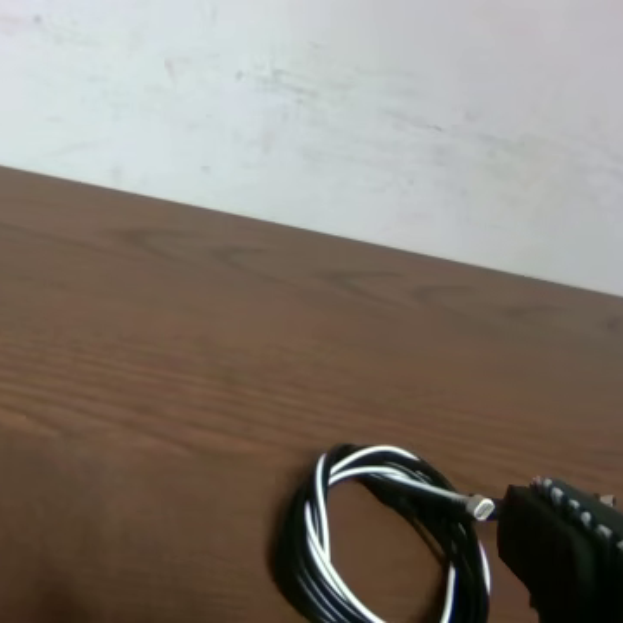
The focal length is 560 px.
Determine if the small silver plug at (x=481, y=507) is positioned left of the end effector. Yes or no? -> no
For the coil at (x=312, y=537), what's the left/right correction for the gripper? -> 29 millimeters to the right
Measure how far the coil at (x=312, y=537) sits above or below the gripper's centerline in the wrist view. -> 138 millimeters down
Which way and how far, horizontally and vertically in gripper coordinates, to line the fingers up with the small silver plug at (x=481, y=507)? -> 123 millimeters to the right, then 152 millimeters down
